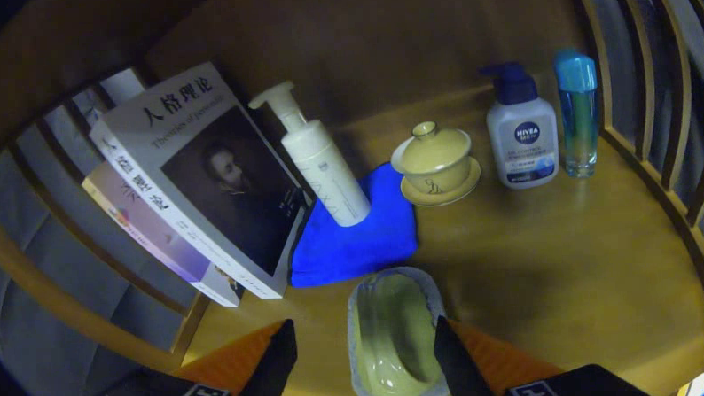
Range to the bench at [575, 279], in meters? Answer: 0.159
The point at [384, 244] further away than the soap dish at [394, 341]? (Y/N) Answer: Y
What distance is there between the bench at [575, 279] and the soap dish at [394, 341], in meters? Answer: 0.145
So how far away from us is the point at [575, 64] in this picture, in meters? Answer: 0.150
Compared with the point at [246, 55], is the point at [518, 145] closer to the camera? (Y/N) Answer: Y
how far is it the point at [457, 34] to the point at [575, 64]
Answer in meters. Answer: 0.128
